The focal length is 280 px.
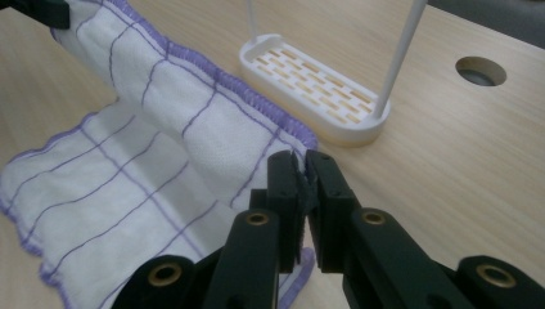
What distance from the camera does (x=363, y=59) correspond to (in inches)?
12.41

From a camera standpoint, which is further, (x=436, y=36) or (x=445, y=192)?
(x=436, y=36)

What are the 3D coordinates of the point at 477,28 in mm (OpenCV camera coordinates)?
(253, -155, 342)

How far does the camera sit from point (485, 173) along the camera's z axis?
229 mm

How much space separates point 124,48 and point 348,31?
0.268m

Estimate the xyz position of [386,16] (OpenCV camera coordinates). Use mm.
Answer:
(150, -181, 364)

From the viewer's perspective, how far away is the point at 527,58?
30.7 centimetres

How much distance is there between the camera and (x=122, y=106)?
0.953ft

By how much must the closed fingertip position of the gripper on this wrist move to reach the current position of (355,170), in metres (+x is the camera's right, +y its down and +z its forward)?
(0.061, 0.007, 0.123)

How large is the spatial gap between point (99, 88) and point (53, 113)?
52 millimetres

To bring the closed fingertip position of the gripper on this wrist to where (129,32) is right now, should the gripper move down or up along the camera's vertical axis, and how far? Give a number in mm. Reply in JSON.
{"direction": "up", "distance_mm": 87}

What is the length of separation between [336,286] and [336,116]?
0.461 ft

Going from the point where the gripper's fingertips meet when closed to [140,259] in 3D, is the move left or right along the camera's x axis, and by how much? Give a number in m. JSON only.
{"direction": "left", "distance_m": 0.104}

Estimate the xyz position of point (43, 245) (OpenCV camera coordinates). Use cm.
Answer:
(-17.4, 6.9, 21.0)

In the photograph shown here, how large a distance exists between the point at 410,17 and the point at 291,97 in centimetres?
11.4

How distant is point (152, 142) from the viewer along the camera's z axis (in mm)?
261

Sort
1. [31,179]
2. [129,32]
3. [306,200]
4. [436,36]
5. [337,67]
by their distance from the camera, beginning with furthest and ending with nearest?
1. [436,36]
2. [337,67]
3. [31,179]
4. [129,32]
5. [306,200]

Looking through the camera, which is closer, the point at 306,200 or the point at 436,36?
the point at 306,200

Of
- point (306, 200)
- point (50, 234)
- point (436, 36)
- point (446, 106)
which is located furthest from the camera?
point (436, 36)

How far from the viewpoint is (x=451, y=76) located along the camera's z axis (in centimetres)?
29.5

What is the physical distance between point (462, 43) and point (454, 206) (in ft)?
0.725

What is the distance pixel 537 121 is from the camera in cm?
25.7

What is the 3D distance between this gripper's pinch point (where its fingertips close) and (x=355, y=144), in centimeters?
14.8

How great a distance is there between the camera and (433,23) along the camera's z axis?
0.351 meters

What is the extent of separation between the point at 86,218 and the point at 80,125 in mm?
106

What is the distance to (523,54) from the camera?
0.311m

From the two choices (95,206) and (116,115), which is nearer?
(95,206)
